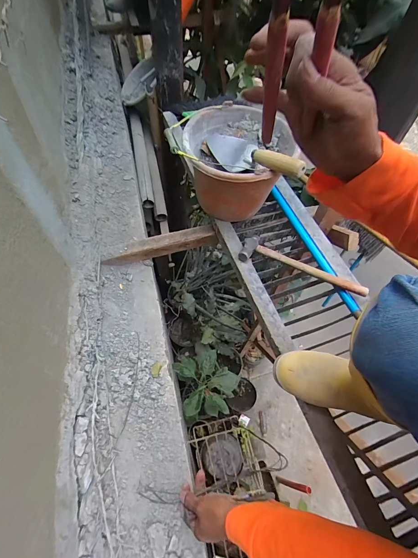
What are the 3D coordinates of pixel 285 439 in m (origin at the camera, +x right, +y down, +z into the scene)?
(0.624, 1.311, 2.356)

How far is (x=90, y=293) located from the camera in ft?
2.160

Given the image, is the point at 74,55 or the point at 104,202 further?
the point at 74,55

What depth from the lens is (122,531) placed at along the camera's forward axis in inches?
19.03

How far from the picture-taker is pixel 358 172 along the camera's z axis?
292 millimetres

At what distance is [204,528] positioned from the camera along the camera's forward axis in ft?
1.551

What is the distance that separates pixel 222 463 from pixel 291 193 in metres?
1.244

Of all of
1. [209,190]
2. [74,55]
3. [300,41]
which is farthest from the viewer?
[74,55]

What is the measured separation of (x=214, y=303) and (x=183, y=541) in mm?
1478

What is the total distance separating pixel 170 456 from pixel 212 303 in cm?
138.3

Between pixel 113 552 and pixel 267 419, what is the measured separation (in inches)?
86.66

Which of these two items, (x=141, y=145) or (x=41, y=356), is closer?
(x=41, y=356)

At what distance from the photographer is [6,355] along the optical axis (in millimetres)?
324

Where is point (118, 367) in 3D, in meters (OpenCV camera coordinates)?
(-0.208, 0.200, 0.635)

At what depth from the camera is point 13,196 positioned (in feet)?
1.341

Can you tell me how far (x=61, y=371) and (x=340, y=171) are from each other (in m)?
0.526

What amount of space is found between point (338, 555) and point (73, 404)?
0.443 meters

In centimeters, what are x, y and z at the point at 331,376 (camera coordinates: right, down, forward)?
(23.0, 18.2, 53.9)

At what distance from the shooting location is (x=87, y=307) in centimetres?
64.0

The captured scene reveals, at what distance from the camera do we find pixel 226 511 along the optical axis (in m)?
0.460

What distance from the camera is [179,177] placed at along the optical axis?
4.986 ft

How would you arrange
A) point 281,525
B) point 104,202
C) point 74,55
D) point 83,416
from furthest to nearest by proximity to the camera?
point 74,55 → point 104,202 → point 83,416 → point 281,525

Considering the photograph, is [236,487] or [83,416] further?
[236,487]
